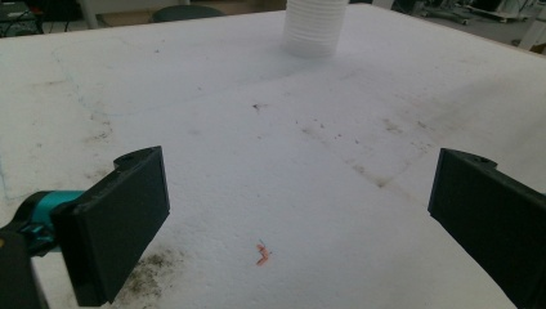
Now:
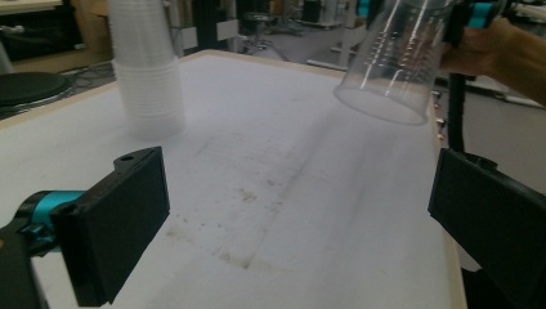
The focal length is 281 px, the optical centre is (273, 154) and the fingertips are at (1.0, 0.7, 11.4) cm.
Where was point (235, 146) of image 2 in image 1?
[385, 82]
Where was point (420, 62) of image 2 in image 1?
out of view
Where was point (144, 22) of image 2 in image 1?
out of view
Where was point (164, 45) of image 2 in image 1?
out of view
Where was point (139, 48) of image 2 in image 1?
out of view
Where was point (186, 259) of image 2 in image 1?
[317, 156]
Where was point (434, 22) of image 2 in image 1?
out of view
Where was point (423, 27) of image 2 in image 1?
out of view
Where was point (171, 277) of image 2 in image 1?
[300, 165]
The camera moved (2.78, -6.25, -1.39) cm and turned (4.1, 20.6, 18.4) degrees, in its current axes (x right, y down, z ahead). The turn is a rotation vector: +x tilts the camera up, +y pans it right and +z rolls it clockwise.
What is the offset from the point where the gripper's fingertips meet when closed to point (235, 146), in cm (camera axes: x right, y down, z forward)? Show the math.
Same point in image 1: (385, 82)
Lens distortion: small
Corrected for the turn = (385, 82) rotated by (-4.1, -20.6, -18.4) degrees = (257, 93)
Disparity in y = 93 - 146 = -53 px
Pixels from centre = 93 - 154 = -61 px
Depth = (focal length · move down - pixels from centre · move ahead) / disparity = (281 · (-6.25) - (-61) · (-1.39)) / (-53) = (-1756.25 - 84.79) / (-53) = -1841.04 / (-53) = 34.7 cm
Right of the camera = (x - centre x) · depth / focal length = (235 - 273) · 34.7 / 281 = -4.7 cm
Down from the camera = (y - centre y) · depth / focal length = (146 - 154) · 34.7 / 281 = -1.0 cm
Offset = (right, down, depth) - fingertips = (-4.7, -1.0, 34.7) - (1.0, 0.7, 11.4) = (-5.7, -1.7, 23.3) cm
Is that point where the fingertips would close? no
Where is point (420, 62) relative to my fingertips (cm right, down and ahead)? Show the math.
Same point in image 1: out of view, so can't triangulate
Depth ≈ 18.0 cm
Right of the camera = (x - centre x) · depth / focal length = (420 - 273) · 18.0 / 281 = 9.4 cm
Down from the camera = (y - centre y) · depth / focal length = (62 - 154) · 18.0 / 281 = -5.9 cm
Offset = (right, down, depth) - fingertips = (9.4, -5.9, 18.0) - (1.0, 0.7, 11.4) = (8.4, -6.6, 6.6) cm
Is that point where the fingertips would close? no
